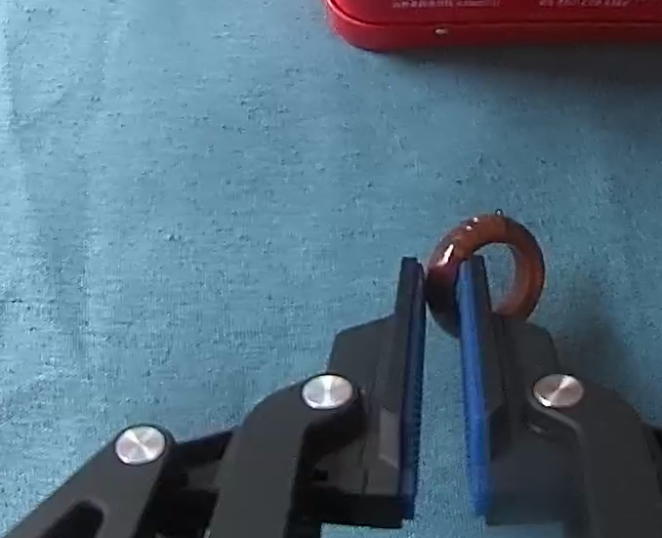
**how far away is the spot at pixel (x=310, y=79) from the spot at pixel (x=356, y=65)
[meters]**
0.015 m

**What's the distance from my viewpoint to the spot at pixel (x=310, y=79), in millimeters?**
174 mm

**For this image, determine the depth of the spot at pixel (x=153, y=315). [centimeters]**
15.5 cm

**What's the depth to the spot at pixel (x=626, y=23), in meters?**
0.165 m

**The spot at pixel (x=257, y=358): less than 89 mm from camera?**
No

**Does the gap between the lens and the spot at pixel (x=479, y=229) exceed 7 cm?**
Yes

